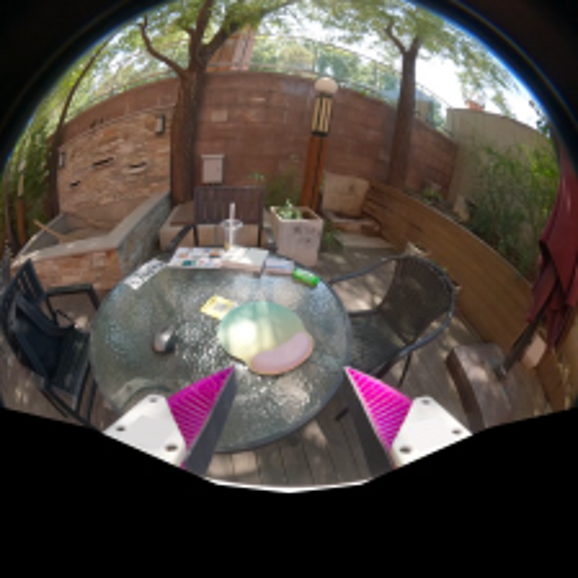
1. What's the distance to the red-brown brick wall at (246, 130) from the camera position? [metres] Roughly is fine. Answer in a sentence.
The distance between the lens and the red-brown brick wall at (246, 130) is 2.8m.
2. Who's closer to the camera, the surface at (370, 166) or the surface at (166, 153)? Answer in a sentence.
When the surface at (370, 166) and the surface at (166, 153) are compared by distance to the camera, the closer is the surface at (166, 153).
